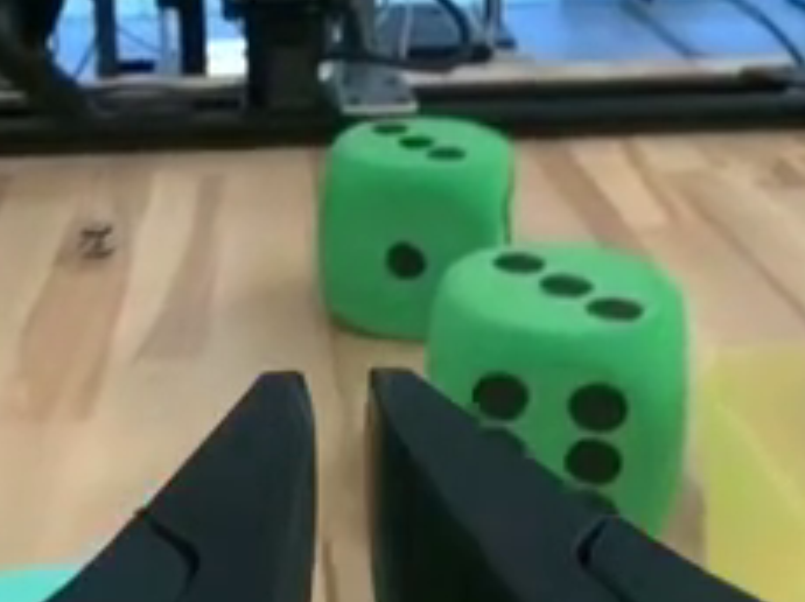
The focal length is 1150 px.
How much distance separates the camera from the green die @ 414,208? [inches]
around 18.8 inches

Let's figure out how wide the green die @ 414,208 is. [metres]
around 0.080 metres

